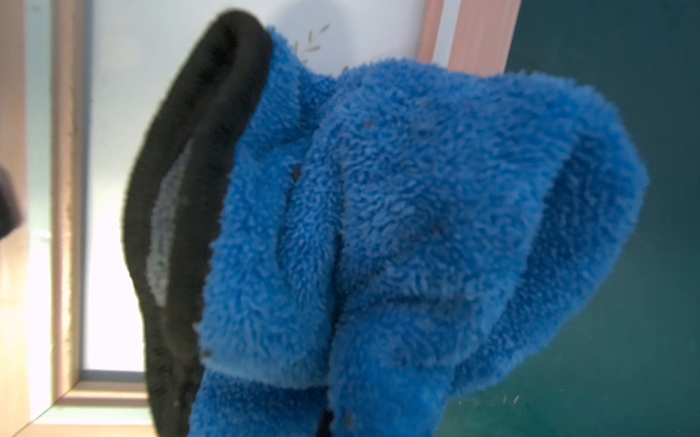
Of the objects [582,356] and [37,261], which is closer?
[37,261]

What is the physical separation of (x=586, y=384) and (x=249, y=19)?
0.678 ft

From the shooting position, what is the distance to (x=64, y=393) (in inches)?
4.29

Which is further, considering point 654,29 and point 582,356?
point 582,356

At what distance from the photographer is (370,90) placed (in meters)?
0.070

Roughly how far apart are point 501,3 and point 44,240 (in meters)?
0.173

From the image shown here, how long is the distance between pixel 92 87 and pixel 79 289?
0.212ft

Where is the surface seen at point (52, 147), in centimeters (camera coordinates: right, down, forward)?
(-9.2, -2.1, 9.0)

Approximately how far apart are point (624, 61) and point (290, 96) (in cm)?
13.6

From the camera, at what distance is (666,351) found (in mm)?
148

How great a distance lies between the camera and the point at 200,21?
9.1 cm

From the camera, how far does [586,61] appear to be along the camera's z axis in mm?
111

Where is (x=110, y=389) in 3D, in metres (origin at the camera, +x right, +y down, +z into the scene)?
(-0.091, 0.060, 0.111)

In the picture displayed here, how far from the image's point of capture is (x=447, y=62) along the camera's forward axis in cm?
10.1

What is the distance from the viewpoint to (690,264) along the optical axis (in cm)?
13.9

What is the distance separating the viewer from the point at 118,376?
0.111 meters

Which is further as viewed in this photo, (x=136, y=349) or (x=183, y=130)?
(x=136, y=349)

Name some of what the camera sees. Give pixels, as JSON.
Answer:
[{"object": "cloth", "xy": [380, 214]}]
